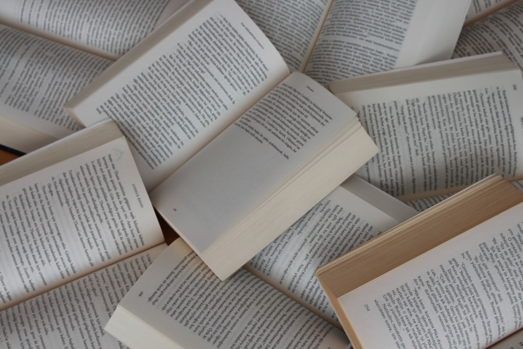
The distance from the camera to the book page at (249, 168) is 75.1cm.
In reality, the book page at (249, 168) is 10.8cm wide.
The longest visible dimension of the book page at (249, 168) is 19.5cm.
